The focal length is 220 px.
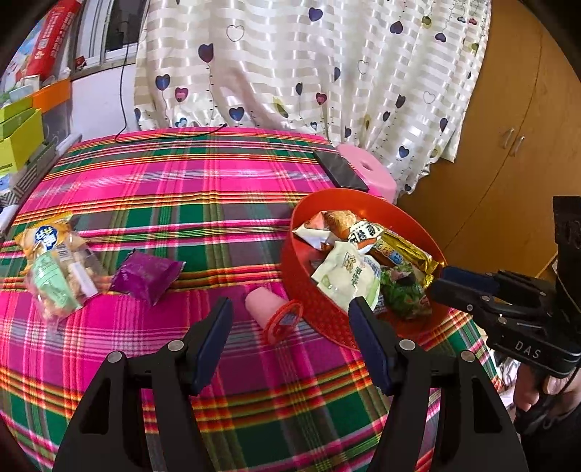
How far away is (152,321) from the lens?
170 mm

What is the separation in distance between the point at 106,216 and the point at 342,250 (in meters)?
0.310

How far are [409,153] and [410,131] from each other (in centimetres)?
9.4

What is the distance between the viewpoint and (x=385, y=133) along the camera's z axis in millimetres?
786

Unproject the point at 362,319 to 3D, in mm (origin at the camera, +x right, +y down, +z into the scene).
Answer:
(34, 35, 96)

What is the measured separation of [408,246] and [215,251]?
0.243 metres

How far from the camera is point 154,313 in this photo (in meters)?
0.176

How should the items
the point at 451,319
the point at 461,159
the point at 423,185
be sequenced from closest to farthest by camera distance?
the point at 451,319 → the point at 461,159 → the point at 423,185

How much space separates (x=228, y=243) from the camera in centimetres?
25.9

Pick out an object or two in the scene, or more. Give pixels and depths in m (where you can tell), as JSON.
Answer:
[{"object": "plaid-covered bench", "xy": [182, 189], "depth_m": 0.308}, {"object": "red bowl", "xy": [301, 276], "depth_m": 0.189}, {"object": "small red ring", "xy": [283, 321]}, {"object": "black phone", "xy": [340, 171], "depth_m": 0.455}, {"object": "pink roll", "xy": [263, 305], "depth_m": 0.185}, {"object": "pale green packet", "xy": [345, 276], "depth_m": 0.184}]

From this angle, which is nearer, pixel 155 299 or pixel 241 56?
pixel 155 299

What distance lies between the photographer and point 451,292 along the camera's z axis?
0.132m

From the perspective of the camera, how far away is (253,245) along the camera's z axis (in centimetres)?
26.5

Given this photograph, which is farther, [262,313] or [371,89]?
[371,89]

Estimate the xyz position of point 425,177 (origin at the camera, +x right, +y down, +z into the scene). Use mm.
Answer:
(658, -318, 897)

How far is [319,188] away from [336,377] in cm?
31.4

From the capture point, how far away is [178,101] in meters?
0.501

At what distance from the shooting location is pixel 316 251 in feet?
0.884
